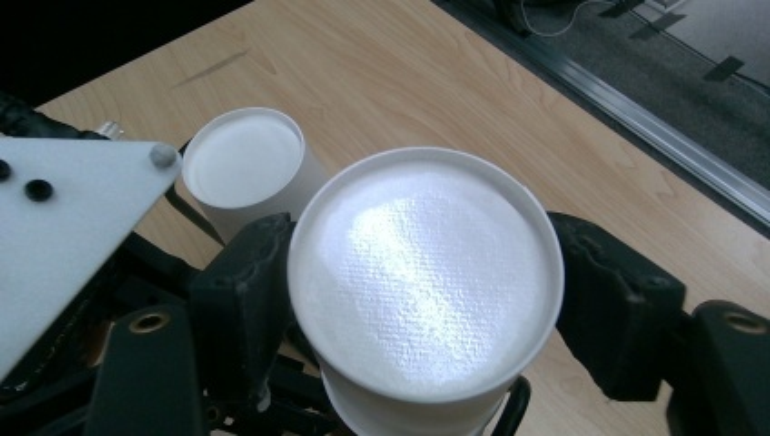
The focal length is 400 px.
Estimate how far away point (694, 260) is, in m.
0.290
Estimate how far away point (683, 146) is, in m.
1.117
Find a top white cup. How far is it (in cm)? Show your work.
Location: (427, 273)
Edge pixels: (289, 291), (562, 291)
Span in the image = 562 - 289 = 273 px
Physical span ~ 5.2 cm
Depth = focal length * physical span / span in the image = 400 * 5.2 / 273 = 7.6 cm
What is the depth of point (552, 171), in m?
0.333
